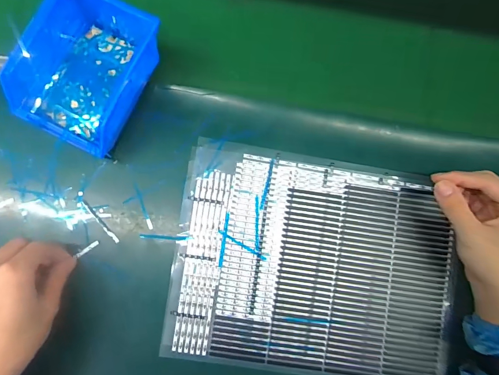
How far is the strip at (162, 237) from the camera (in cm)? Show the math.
Opposite edges: (140, 237), (190, 238)
Real size: about 5.6 cm
Apparent size = sqrt((190 - 140)^2 + (238 - 237)^2) = 50 px
Focal length: about 340 px
Distance from the camera = focal length * real size / apparent size = 340 * 5.6 / 50 = 38.1 cm
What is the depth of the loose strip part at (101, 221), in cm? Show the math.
Opposite edges: (82, 200), (118, 242)
Real size: about 6.1 cm
Apparent size = sqrt((118 - 82)^2 + (242 - 200)^2) = 55 px
Distance from the camera = focal length * real size / apparent size = 340 * 6.1 / 55 = 37.7 cm
